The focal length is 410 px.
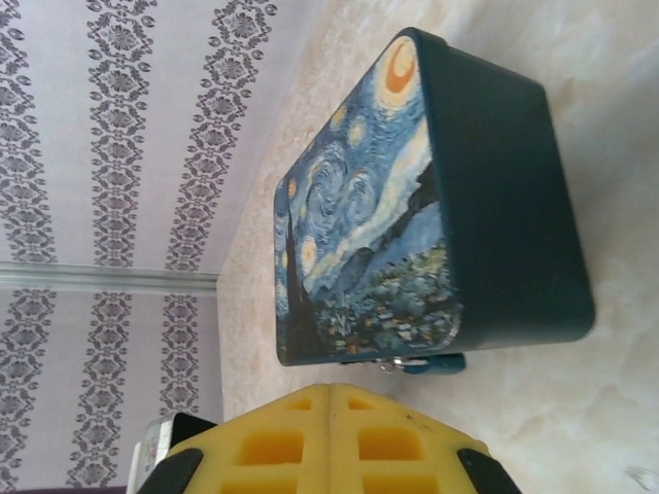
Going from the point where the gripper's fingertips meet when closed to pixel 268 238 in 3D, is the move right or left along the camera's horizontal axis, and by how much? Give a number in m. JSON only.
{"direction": "left", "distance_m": 0.086}

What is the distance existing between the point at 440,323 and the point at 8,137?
2.211ft

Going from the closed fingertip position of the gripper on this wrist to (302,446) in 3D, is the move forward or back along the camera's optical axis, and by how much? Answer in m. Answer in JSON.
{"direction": "back", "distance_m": 0.024}

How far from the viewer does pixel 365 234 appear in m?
0.178

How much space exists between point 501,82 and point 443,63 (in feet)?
0.109

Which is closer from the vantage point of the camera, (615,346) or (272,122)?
(615,346)

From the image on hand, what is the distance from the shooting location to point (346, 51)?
38.4 cm

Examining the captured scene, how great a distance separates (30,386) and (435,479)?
0.848 meters

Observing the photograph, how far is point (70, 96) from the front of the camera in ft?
1.740

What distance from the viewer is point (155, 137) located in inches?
23.91

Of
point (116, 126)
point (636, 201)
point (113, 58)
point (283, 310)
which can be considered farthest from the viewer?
point (116, 126)

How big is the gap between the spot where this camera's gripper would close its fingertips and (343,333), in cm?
9.6

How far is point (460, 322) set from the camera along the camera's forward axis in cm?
12.5

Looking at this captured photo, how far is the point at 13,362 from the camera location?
699mm

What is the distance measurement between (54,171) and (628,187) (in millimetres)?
722

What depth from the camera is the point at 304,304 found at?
235 mm

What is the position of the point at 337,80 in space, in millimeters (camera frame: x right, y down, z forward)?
(7, -168, 399)

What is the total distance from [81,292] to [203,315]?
0.243 m

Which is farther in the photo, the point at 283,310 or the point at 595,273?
the point at 283,310

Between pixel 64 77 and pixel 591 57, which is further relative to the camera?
pixel 64 77

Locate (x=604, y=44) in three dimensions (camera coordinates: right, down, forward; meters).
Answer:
(0.113, -0.085, 0.165)

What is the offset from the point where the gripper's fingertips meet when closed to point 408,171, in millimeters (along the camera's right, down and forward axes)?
(29, -66, 60)

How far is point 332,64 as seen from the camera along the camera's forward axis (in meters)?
0.415

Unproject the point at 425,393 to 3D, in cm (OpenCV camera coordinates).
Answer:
(5.8, 8.7, 24.6)

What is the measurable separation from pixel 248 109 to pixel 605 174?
52.5 centimetres

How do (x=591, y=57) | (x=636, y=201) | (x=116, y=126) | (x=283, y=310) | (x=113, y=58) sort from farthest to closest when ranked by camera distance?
(x=116, y=126)
(x=113, y=58)
(x=283, y=310)
(x=591, y=57)
(x=636, y=201)

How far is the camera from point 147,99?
1.823 ft
